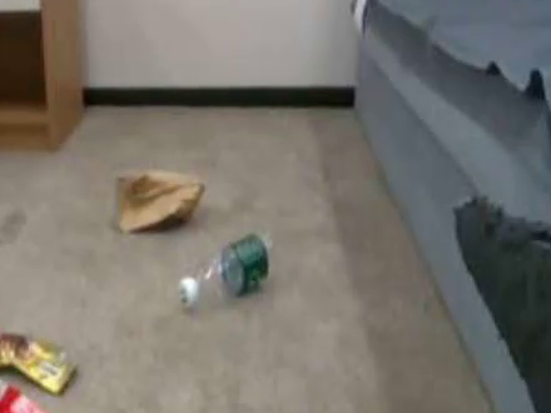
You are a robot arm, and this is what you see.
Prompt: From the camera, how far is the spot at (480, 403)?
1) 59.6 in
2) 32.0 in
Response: 2)

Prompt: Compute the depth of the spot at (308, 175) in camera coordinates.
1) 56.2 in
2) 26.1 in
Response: 1)

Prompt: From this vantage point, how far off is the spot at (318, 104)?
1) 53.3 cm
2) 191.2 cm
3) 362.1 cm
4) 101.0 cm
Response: 2)

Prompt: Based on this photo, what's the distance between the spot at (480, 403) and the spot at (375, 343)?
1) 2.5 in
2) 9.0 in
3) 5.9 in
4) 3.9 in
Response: 3)

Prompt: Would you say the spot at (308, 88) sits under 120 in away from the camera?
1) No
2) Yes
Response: 2)

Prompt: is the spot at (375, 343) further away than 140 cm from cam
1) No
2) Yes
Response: 1)

